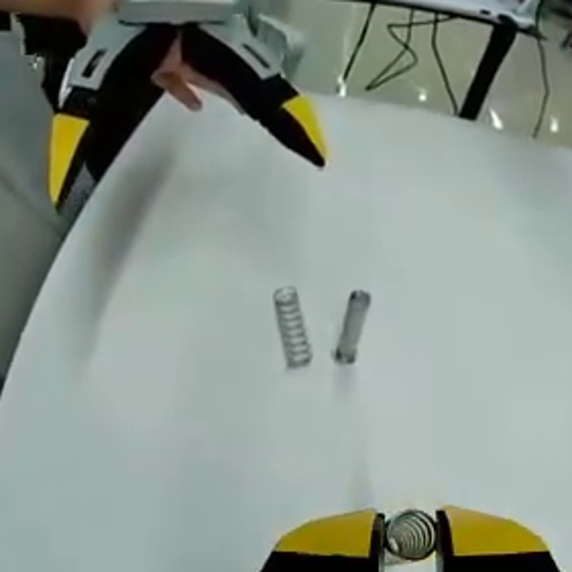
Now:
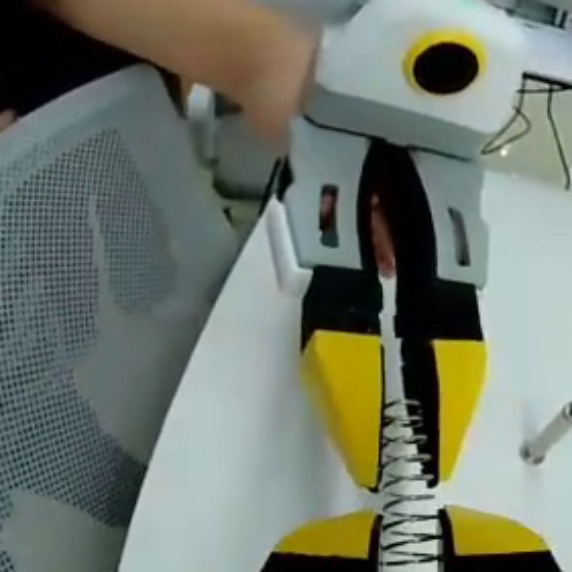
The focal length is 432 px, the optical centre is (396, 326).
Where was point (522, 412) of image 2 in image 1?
[343, 314]
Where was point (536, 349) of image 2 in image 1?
[367, 254]
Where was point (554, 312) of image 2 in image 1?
[393, 220]
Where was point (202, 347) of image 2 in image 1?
[51, 278]
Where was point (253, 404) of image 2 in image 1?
[88, 322]
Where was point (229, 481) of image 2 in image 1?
[63, 393]
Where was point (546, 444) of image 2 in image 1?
[353, 340]
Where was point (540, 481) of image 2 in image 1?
[358, 382]
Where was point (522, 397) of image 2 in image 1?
[345, 301]
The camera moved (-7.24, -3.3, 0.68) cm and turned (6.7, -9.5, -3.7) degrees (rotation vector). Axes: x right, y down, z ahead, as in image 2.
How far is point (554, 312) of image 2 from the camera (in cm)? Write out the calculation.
Match in image 1: (393, 220)
Lens distortion: too large to triangulate
Depth by eye ≈ 34.6 cm
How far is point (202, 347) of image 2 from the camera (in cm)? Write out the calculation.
Match in image 1: (51, 278)
Lens distortion: too large to triangulate
Depth by eye ≈ 26.7 cm
